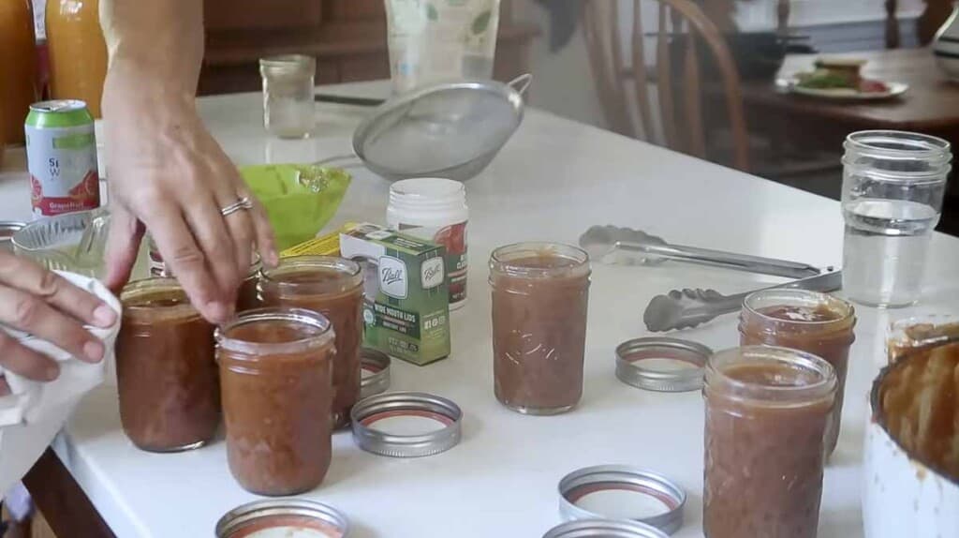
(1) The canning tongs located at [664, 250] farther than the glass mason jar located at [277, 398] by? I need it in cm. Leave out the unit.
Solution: 47
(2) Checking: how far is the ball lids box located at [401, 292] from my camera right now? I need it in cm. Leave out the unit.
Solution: 148
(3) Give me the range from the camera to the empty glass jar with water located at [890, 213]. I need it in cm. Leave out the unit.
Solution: 168
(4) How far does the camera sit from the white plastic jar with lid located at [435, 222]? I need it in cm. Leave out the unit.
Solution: 159
